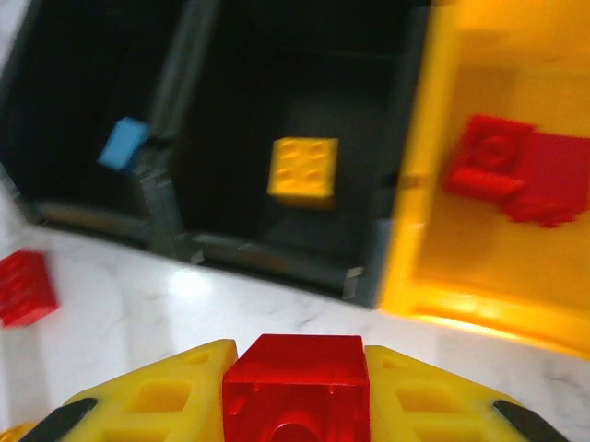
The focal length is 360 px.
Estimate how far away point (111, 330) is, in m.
0.252
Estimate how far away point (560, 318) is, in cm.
16.0
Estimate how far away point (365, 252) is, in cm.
16.8
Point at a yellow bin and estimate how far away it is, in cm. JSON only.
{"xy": [415, 184], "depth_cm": 15.0}
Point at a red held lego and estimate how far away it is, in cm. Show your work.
Position in the image: (295, 397)
Endpoints: (221, 388), (369, 388)
Apparent size = 369 − 221 = 148 px
Actual size ≈ 2.8 cm
Distance from the camera = focal length × actual size ÷ apparent size = 360 × 2.8 ÷ 148 = 6.8 cm
